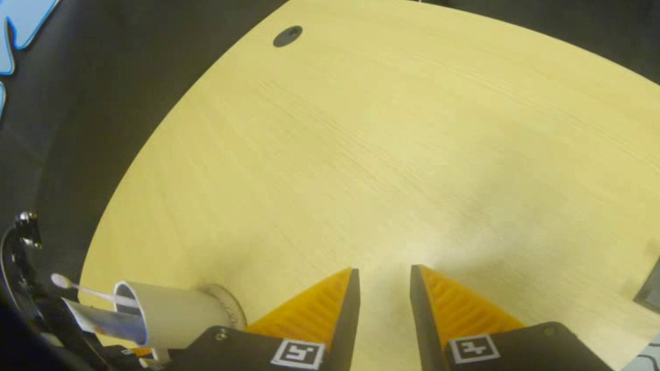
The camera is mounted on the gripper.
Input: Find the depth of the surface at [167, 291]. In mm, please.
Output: around 224 mm
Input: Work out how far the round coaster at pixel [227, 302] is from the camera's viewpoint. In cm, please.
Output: around 27.1 cm
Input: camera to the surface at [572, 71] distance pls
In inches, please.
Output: around 7.8 in
